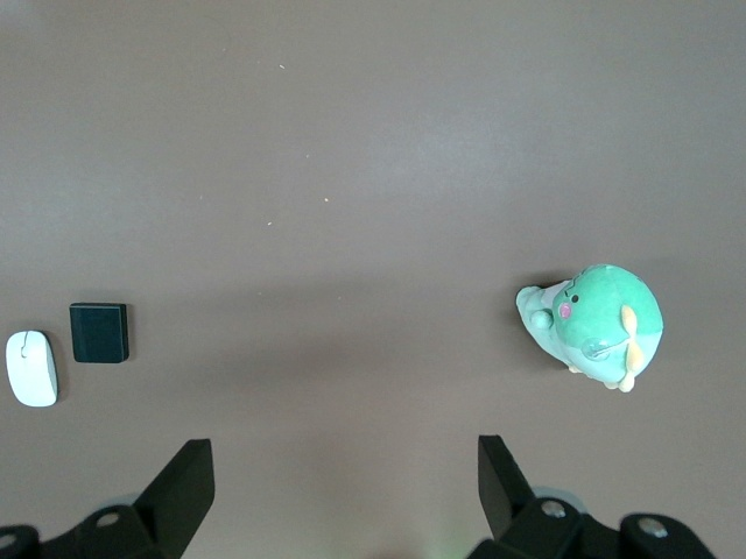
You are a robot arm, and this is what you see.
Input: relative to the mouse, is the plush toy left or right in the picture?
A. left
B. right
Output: B
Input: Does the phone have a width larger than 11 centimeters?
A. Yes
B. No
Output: B
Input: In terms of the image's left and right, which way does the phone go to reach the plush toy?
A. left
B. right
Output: B
